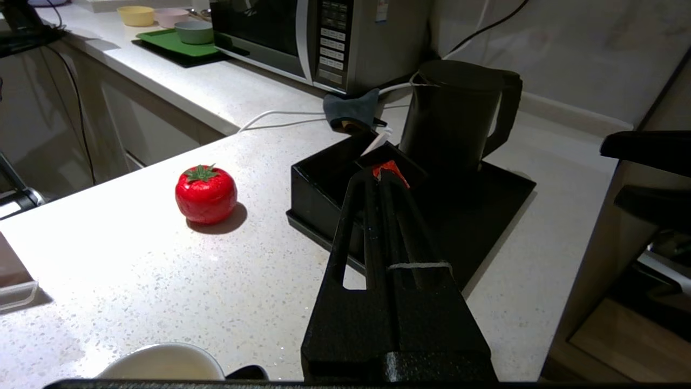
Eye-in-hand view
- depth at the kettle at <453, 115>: 18.5in
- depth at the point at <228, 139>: 25.4in
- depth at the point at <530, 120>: 33.9in
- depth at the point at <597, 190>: 25.0in
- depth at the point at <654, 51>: 28.2in
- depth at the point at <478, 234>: 19.5in
